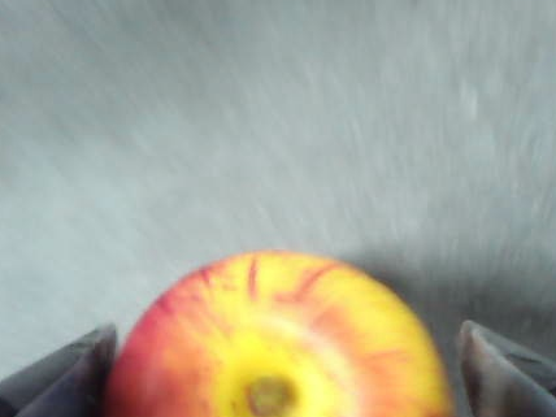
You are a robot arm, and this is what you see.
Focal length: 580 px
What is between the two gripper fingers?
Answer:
The apple
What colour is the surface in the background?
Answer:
The surface is grey.
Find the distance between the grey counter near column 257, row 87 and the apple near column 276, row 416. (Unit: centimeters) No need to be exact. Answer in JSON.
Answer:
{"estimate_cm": 13}
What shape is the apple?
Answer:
Round
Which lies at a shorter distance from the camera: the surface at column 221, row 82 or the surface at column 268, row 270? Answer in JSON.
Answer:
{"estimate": "surface at column 268, row 270"}
